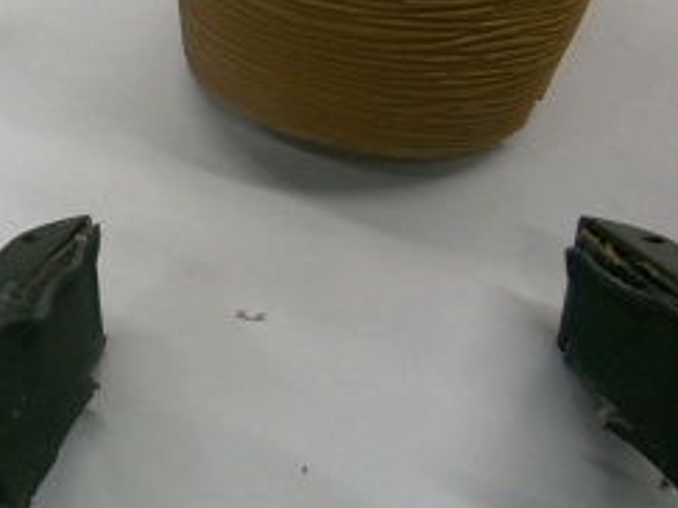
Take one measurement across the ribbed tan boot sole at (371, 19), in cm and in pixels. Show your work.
Physical size ≈ 7.4 cm
Edges: (182, 19), (578, 19)
Apparent size = 578 - 182 = 396 px
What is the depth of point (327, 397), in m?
0.097
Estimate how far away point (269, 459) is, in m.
0.091
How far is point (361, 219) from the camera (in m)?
0.119
